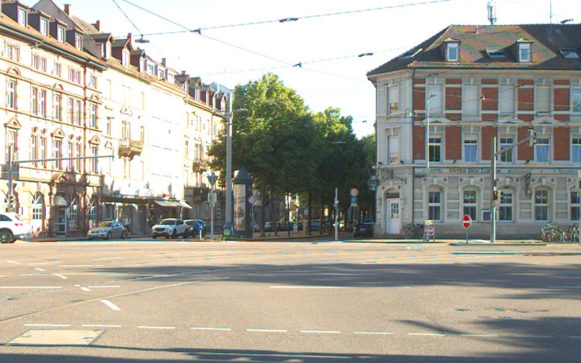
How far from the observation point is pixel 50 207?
2598 inches

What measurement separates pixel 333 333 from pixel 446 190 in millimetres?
49156

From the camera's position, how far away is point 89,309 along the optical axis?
12233mm

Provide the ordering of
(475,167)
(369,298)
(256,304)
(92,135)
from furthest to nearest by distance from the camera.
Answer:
(92,135) → (475,167) → (369,298) → (256,304)

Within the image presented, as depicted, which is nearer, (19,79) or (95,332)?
(95,332)

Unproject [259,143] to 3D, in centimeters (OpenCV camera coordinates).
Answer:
(-249, -283, 6627)

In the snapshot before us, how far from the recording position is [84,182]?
72.2 m

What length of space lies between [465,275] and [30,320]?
11812 millimetres

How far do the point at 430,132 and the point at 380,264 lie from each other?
36.4 meters

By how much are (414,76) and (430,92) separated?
5.41ft

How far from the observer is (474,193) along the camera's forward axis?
195 feet

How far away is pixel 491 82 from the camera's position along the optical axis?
59.3 meters

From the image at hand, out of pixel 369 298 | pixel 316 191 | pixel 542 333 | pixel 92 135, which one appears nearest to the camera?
pixel 542 333

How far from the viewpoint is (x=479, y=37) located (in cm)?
6293

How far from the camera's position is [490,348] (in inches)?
384

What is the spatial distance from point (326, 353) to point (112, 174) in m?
70.8

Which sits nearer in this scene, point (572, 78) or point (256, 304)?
point (256, 304)

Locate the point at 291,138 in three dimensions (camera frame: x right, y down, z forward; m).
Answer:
(0.05, -3.38, 70.09)

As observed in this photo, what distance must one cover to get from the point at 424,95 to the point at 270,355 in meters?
51.5

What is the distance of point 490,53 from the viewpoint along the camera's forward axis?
6041 centimetres

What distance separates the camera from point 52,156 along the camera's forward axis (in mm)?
66738

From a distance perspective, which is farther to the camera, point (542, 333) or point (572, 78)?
point (572, 78)

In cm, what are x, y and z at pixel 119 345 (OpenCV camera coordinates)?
(-187, 171, 905)
